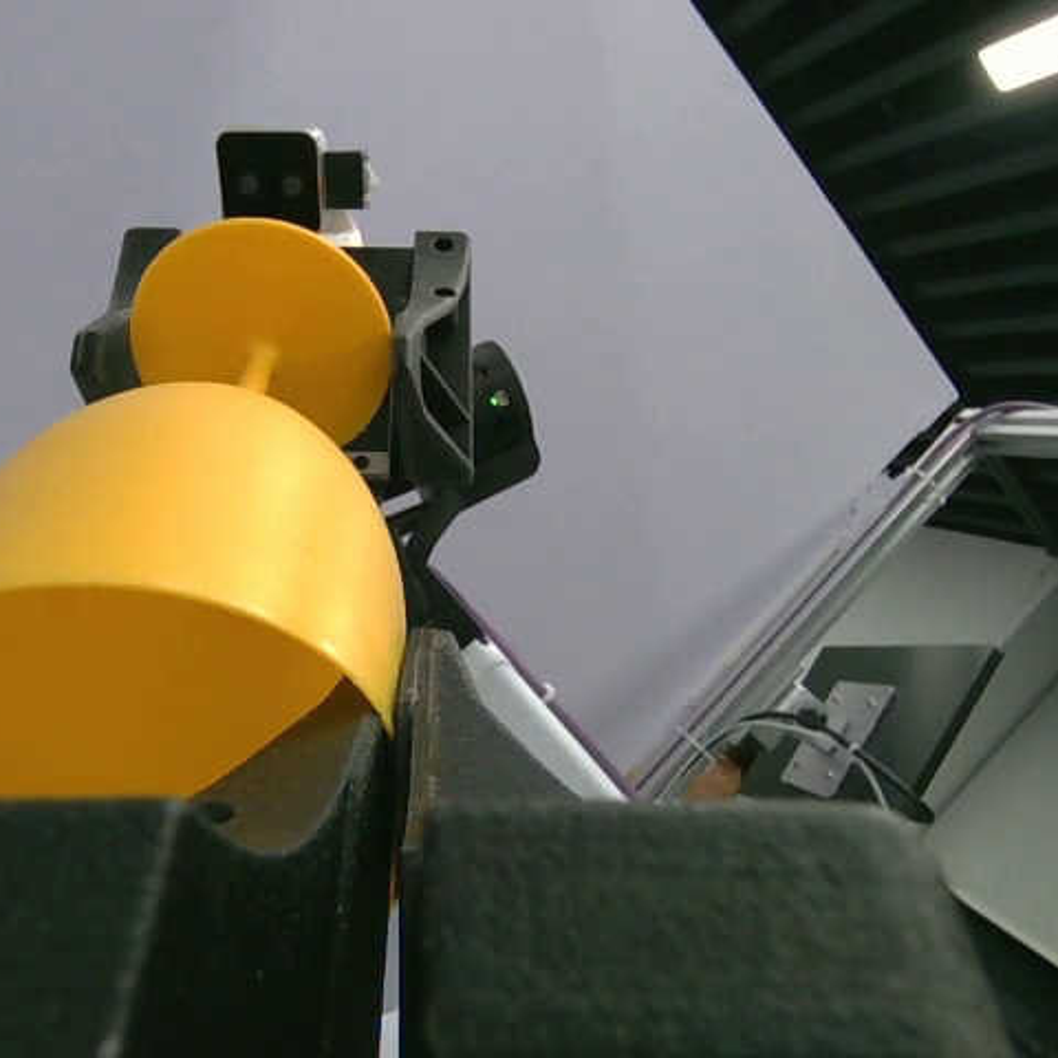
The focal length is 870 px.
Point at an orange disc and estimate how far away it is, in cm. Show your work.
Position in the image: (243, 292)
Endpoints: (142, 280), (391, 356)
Apparent span = √((391 - 142)² + (356 - 280)²) = 260 px
Actual span ≈ 6.9 cm
Distance from the camera = focal length × actual span / apparent span = 870 × 6.9 / 260 = 23.1 cm
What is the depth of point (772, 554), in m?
0.80
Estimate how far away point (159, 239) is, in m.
0.32
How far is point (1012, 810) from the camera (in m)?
2.93
